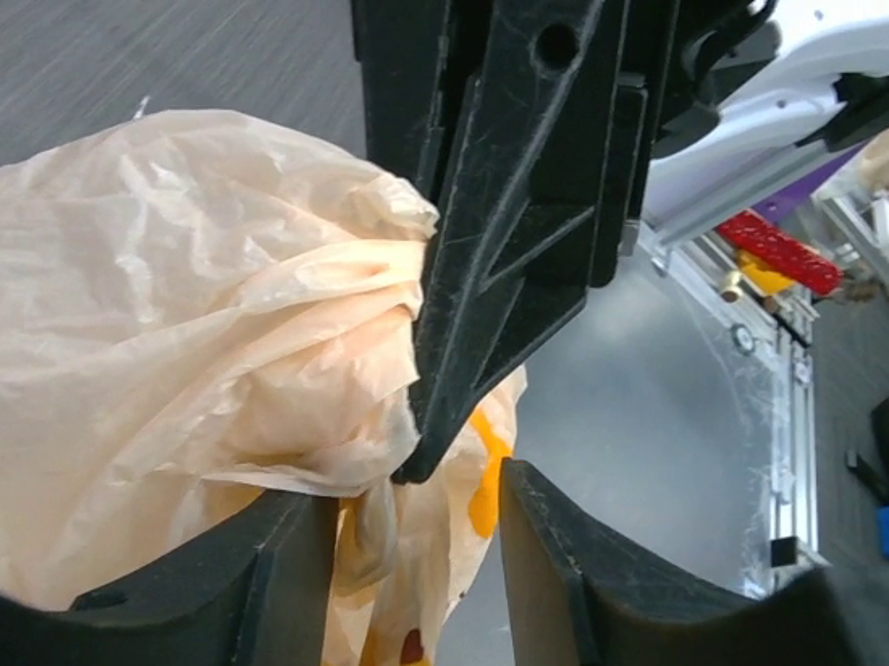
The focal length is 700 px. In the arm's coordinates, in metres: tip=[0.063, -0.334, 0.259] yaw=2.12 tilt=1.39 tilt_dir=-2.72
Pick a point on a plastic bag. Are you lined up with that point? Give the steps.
Plastic bag: at (117, 354)
Going straight down, the gripper lands at: (413, 470)
Error right in the image ≈ -0.063 m
Error up in the image ≈ 0.002 m
Image right, in the arm's axes = (cos(yaw), sin(yaw)) = (cos(2.12), sin(2.12)) = (-0.522, 0.853)
Image up, in the arm's axes = (-sin(yaw), cos(yaw)) = (-0.853, -0.522)
Move = error right × image right + error up × image up = -0.063 × (-0.522, 0.853) + 0.002 × (-0.853, -0.522) = (0.031, -0.055) m
Goal = tip + move = (0.063, -0.334) + (0.031, -0.055) = (0.094, -0.389) m
Length of the move = √(0.031² + (-0.055)²) = 0.063 m
Lined up (within 0.02 m)? 0.063 ≥ 0.02, so no
